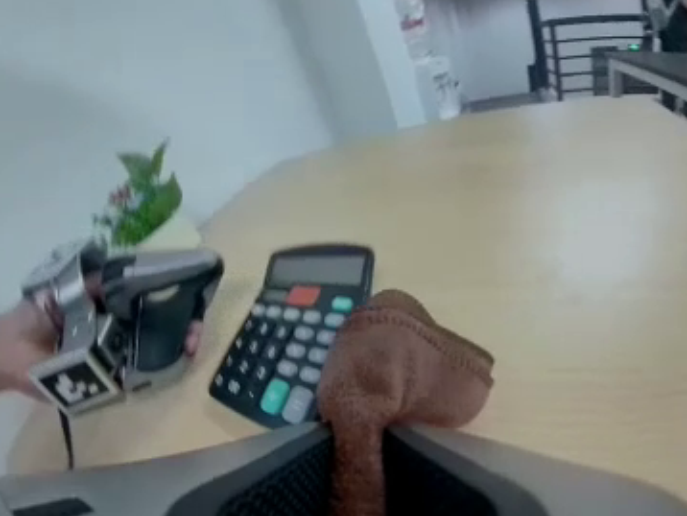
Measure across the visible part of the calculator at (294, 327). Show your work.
True size ~ 15.0 cm
Edge pixels: (254, 421), (331, 243)
Size in the image = sqrt((331 - 254)**2 + (421 - 243)**2) = 194 px
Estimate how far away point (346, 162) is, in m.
0.605
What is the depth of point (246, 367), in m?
0.204
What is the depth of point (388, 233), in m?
0.325
